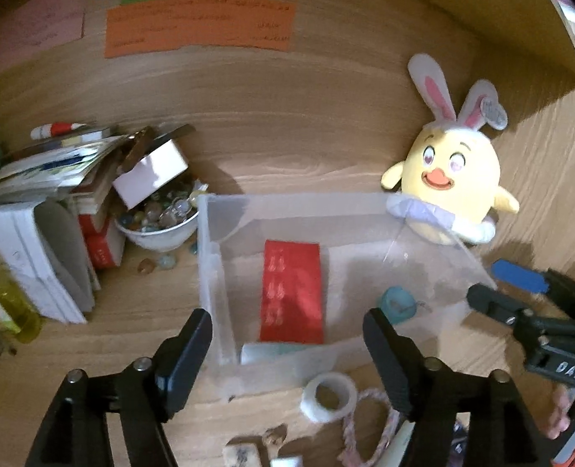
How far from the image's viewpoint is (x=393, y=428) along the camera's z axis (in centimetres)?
14.0

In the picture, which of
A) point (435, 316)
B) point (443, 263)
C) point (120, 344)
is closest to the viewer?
point (435, 316)

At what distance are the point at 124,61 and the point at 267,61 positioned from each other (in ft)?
0.533

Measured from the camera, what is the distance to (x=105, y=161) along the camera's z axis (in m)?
0.195

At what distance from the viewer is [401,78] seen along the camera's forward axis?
29.3 cm

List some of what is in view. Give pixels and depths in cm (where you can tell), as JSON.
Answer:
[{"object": "red packet", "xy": [291, 294], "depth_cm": 22.4}, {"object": "clear bin", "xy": [222, 277]}]

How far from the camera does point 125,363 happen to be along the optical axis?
0.542 feet

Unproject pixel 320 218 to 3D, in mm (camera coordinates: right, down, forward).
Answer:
(35, -16, 277)

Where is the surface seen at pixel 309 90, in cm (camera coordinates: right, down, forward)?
(2.7, -17.7, 28.2)

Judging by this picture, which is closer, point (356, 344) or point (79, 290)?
point (356, 344)

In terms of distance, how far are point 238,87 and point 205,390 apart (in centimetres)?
30.3

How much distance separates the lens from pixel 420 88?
0.290 m

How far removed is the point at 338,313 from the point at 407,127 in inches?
12.10

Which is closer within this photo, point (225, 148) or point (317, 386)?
point (317, 386)

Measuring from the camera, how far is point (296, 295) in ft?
0.735

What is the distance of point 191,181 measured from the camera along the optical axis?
0.275m

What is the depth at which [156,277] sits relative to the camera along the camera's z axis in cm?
24.1

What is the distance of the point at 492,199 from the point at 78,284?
0.488 metres
